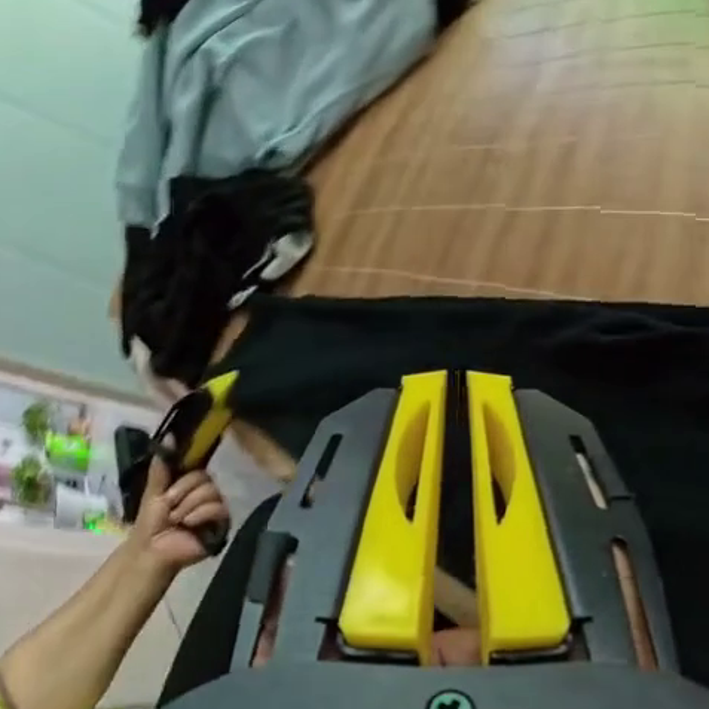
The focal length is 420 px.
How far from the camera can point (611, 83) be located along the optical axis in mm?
296

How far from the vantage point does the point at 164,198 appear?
2.430ft

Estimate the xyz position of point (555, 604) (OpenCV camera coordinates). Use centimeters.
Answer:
(3.1, 4.1, 5.4)

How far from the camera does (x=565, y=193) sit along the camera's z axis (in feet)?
0.977

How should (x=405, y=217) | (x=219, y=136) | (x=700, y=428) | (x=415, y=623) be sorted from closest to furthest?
(x=415, y=623), (x=700, y=428), (x=405, y=217), (x=219, y=136)

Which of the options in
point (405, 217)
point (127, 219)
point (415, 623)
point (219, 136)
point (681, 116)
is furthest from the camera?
point (127, 219)

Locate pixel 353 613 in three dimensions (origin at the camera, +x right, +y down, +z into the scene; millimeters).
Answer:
(-2, 42, 60)

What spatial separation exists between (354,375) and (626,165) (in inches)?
11.48

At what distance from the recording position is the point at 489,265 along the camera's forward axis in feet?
1.083

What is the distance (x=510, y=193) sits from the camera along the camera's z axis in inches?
13.37

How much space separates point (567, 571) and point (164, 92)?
959 millimetres

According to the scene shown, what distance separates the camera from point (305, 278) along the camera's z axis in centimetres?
53.3

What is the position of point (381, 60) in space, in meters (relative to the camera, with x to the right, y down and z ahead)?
(0.015, -0.444, 0.550)

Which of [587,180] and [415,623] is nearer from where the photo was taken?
[415,623]

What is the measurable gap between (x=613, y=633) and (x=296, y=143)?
0.709 meters

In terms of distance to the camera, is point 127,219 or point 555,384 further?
point 127,219

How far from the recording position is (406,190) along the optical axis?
1.473ft

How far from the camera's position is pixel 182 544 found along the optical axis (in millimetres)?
367

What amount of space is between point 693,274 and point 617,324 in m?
0.067

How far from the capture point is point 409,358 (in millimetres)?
339

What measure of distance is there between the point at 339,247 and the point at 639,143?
0.344 metres

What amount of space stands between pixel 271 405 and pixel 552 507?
0.392m

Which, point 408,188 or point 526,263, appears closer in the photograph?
point 526,263
